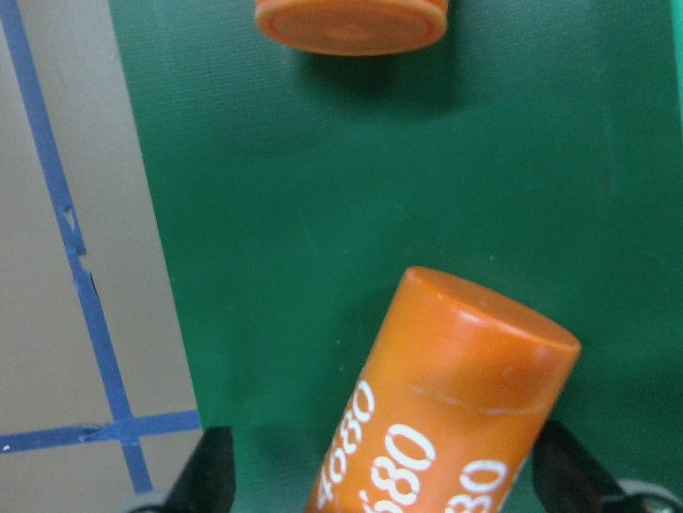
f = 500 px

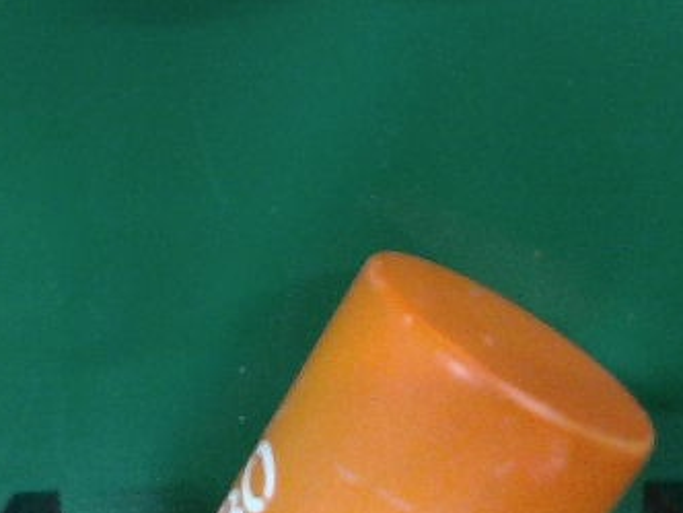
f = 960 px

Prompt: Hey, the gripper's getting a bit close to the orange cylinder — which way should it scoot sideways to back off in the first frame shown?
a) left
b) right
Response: a

